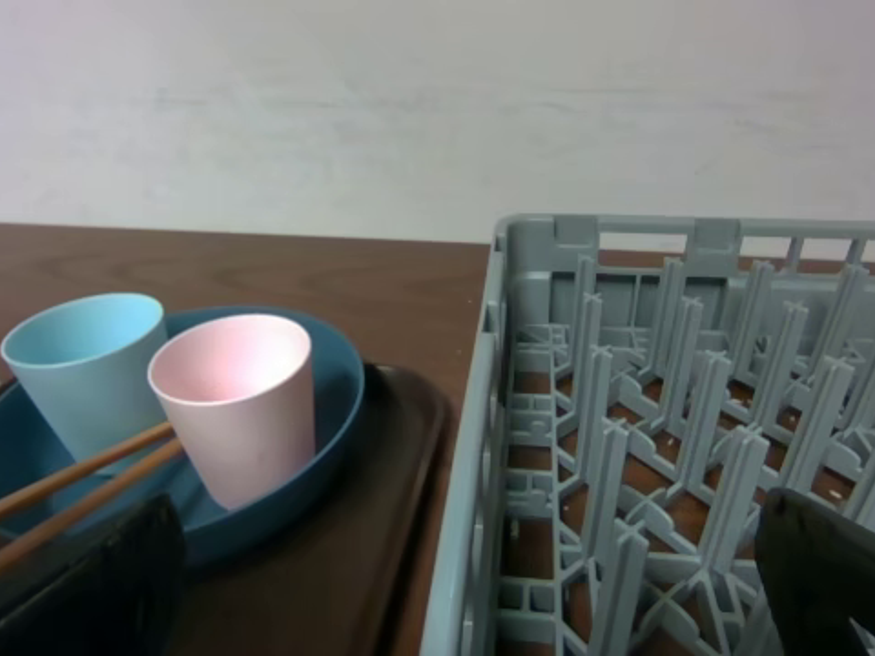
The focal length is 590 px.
> Taking the pinkish-white cup seen at (x=232, y=367) as the reference point, is the light blue cup seen at (x=90, y=361) to the right or to the left in the picture?
Left.
> As pictured, are the gripper fingers to the right or the left of the bowl seen at (x=13, y=449)?
Right.
> Will the fingertips stop short of the pinkish-white cup seen at (x=232, y=367) if the gripper is pushed forward 50 centimeters? Return a boolean.
False
